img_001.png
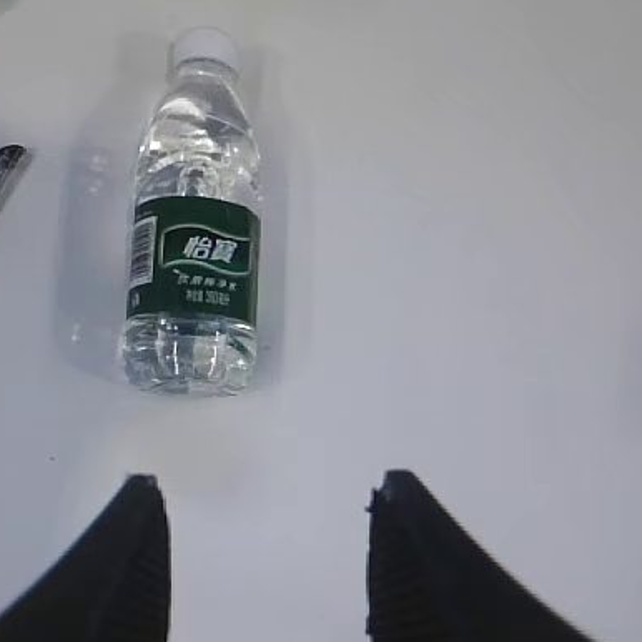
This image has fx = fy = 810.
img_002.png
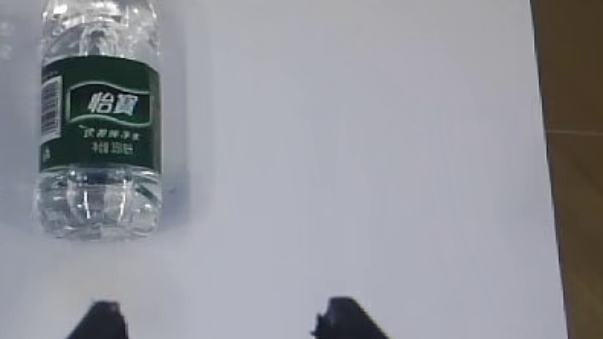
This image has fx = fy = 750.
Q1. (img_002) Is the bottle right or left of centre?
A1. left

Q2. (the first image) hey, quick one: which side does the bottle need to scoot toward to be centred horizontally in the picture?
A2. right

